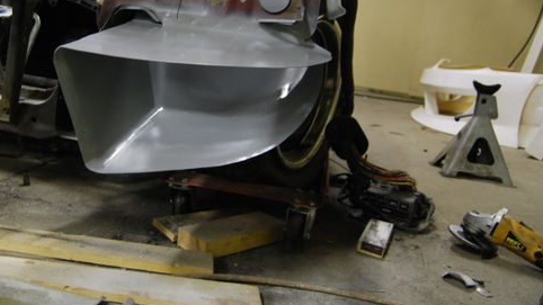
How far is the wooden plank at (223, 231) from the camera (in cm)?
107.7
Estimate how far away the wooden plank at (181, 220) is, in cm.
114.1
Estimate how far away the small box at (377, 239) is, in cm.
115.5
